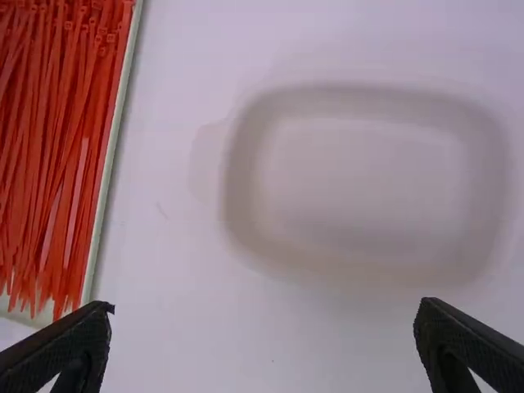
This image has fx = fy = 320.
Which way should I jog the tool to line it up with the blurred dish at (365,183), left or right? Format: JSON
=> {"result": "right"}
I need the approach-axis distance from the fingertips to the blurred dish at (365,183). (Unit: millimeters) A rough figure will do. Format: JSON
=> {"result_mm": 156}
